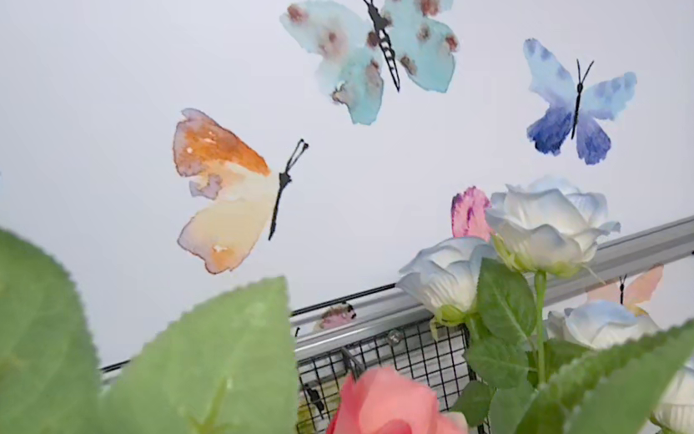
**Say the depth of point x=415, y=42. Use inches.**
20.1 inches.

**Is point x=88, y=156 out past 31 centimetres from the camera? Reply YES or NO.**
YES.

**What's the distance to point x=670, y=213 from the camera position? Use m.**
0.588 metres.

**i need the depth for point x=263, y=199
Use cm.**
49.4 centimetres.

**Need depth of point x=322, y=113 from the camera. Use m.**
0.500 metres.

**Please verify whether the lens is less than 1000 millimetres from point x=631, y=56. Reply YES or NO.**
YES.

